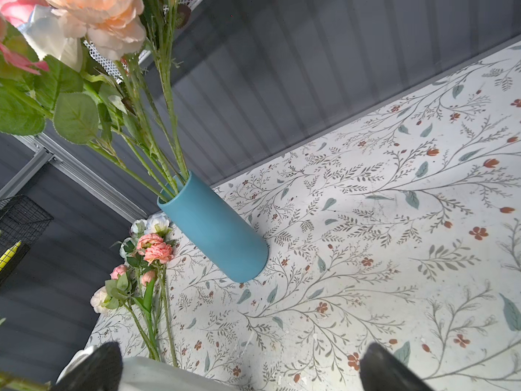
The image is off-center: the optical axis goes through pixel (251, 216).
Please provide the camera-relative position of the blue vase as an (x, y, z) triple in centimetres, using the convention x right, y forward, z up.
(-4.7, 38.7, -1.4)
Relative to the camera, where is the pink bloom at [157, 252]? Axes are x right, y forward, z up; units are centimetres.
(-22.5, 66.3, -9.2)
